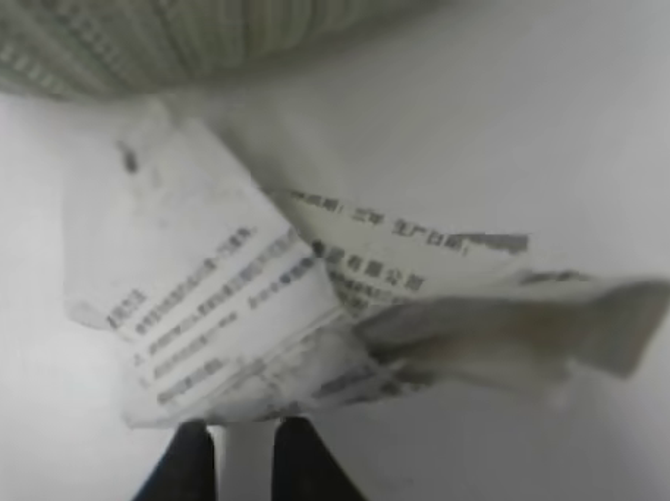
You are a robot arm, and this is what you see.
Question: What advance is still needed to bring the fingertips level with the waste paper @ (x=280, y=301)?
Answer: Looks like 9 mm.

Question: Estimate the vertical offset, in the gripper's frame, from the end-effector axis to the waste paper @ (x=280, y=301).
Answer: Go 28 mm up.

